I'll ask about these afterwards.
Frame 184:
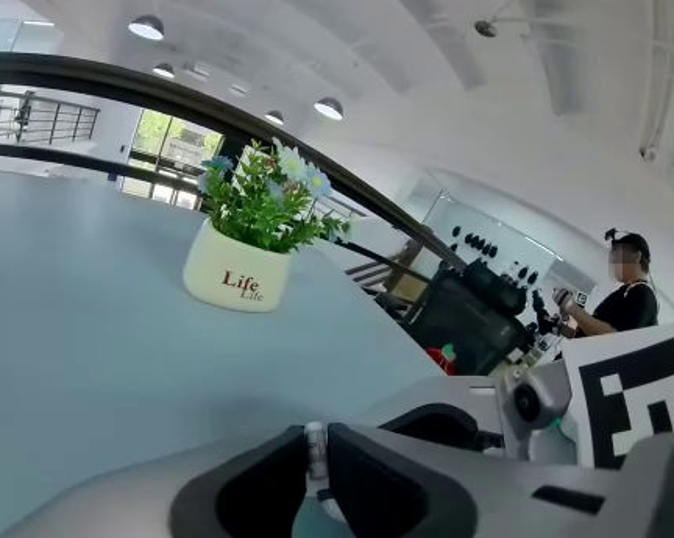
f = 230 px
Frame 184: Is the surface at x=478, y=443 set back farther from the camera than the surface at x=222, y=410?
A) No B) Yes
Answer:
A
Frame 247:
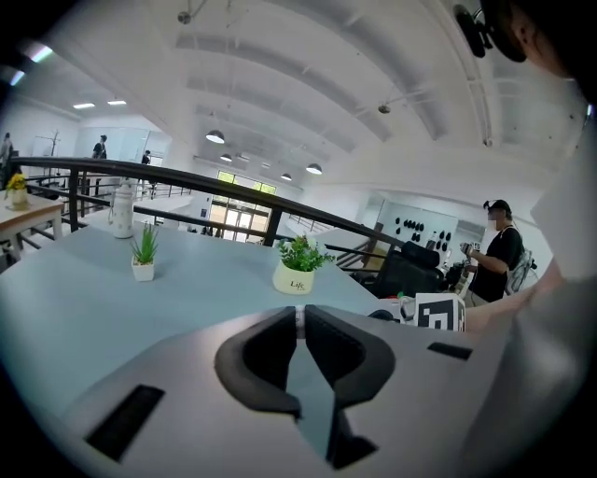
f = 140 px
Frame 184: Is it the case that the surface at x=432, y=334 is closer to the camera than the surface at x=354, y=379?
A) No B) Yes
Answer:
A
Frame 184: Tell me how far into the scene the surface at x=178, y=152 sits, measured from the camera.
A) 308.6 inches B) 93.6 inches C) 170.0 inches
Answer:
C
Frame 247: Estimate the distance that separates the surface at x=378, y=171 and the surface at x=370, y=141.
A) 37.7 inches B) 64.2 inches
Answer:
A
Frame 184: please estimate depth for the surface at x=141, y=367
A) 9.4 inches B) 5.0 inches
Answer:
B
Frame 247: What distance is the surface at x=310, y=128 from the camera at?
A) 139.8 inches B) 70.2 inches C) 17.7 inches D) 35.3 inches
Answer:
A
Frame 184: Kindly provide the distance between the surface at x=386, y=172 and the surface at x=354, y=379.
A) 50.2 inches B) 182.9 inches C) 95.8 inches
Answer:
B
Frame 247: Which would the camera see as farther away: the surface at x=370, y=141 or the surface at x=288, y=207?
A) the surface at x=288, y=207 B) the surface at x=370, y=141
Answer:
B
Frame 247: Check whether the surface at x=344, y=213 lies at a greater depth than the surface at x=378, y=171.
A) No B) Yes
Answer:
B
